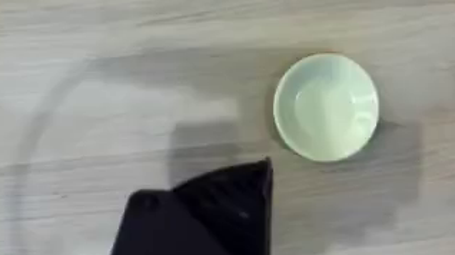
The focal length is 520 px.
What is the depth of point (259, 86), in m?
0.391
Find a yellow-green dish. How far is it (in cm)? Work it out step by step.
Location: (325, 106)
Opposite edges: (326, 53), (326, 161)
Size in the image = 161 - 53 = 108 px
Physical size ~ 8.0 cm
Distance from the camera = focal length * physical size / size in the image = 520 * 8.0 / 108 = 38.5 cm
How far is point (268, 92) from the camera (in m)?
0.392
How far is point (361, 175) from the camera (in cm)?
40.4
